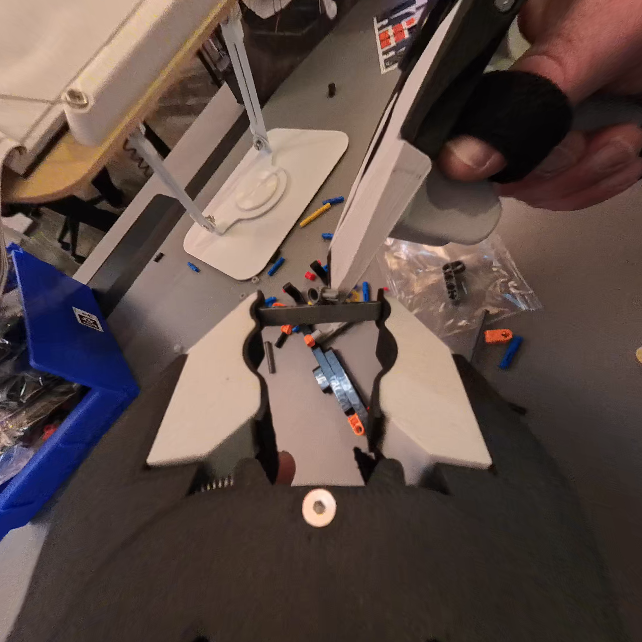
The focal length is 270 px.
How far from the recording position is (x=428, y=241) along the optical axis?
5.47 inches

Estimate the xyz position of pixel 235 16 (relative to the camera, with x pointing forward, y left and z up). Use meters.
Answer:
(0.240, 0.077, 0.271)

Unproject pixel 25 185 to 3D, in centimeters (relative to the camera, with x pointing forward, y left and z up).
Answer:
(17.0, 18.7, 8.5)

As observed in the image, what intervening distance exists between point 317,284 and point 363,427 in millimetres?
138

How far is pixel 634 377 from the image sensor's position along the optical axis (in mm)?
152

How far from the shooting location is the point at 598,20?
77 mm

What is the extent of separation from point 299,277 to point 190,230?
0.695 ft

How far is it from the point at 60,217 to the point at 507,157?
362.2 cm

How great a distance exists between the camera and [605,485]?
14.1cm

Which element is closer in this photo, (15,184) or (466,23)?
(466,23)

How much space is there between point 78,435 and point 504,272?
15.78 inches

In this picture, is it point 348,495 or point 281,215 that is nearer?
point 348,495

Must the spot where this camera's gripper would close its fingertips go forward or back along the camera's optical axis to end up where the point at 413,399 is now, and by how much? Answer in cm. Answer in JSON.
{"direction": "back", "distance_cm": 7.7}

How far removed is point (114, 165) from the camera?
2632mm

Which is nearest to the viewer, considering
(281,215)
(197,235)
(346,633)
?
(346,633)

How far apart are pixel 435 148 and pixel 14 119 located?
23.9 centimetres

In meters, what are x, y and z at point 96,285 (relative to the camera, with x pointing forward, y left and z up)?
(0.435, 0.363, 0.057)

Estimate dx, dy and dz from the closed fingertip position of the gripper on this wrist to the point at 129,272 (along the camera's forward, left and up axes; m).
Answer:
(0.262, 0.294, 0.059)

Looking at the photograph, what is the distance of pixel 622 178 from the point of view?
0.113m

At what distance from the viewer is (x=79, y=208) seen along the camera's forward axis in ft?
5.733

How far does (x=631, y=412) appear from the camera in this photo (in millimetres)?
147

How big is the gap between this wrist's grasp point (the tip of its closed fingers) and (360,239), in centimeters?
5.3

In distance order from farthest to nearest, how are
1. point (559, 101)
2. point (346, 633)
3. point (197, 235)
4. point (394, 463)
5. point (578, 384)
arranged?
point (197, 235) > point (578, 384) > point (559, 101) > point (394, 463) > point (346, 633)

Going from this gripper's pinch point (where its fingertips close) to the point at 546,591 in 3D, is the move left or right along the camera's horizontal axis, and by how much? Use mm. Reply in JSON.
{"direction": "right", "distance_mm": 34}

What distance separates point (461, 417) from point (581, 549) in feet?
0.094

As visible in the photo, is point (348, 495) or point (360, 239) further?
point (360, 239)

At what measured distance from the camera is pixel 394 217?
0.098m
